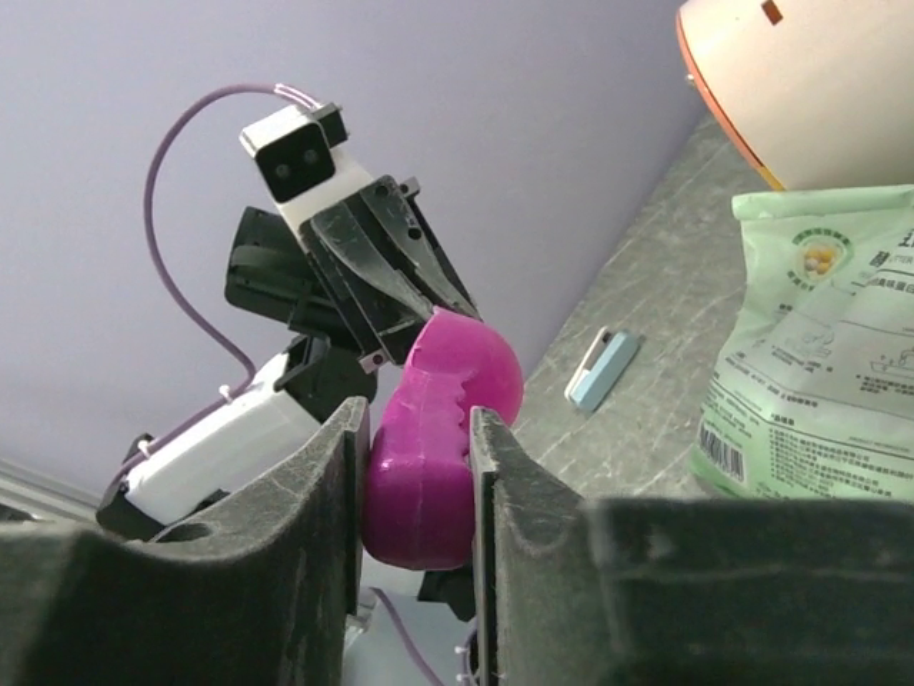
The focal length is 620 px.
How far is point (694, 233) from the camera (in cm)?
75.8
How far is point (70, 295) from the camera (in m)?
0.728
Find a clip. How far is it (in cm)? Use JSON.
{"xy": [614, 349], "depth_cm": 73.3}
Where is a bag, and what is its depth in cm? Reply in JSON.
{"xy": [883, 356], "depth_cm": 35.2}
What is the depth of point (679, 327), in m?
0.701
